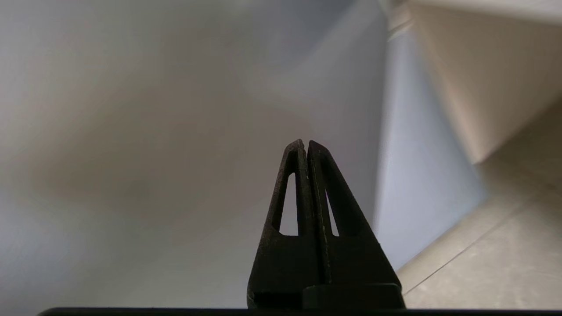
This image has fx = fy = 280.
(1) Give me the depth of the point at (321, 131). Measure in centimeters. Roughly is fine.
Solution: 56 centimetres.
(2) In terms of depth, which comes first from the camera: the point at (362, 180) or the point at (353, 41)?
Solution: The point at (353, 41).
(3) I want to know how far the point at (293, 125) is from the camera. Measure in centimeters. Roughly is fine.
Solution: 53 centimetres.
